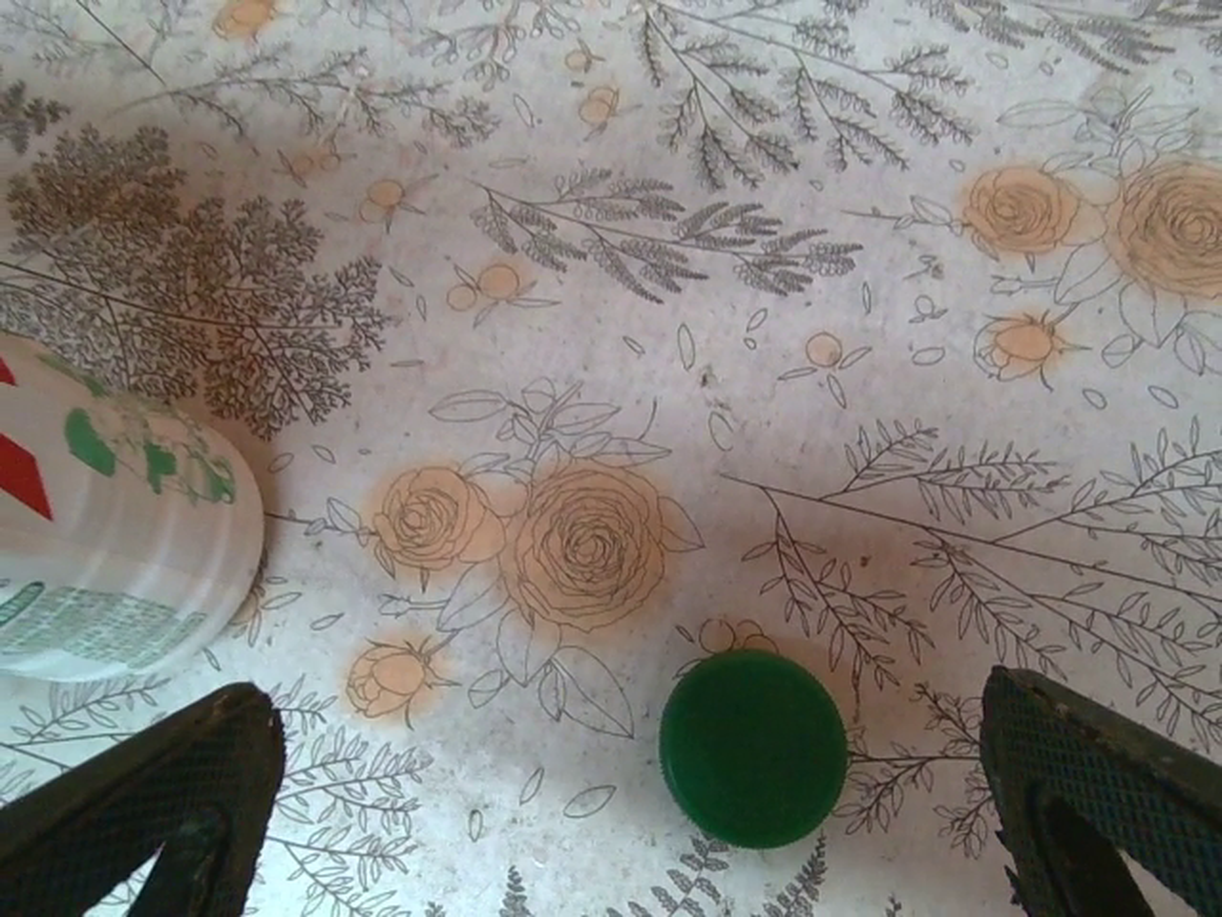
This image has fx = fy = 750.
Viewing this photo the right way up, on which side of the green cap at (753, 730) does the white bottle at (128, 505) appear: right or left?
[A] right
[B] left
Answer: B
Pulling a string tight with the green cap at (753, 730) as the anchor and the white bottle at (128, 505) as the far end, which way does it stretch in the image, right or left?
[A] left
[B] right
Answer: A
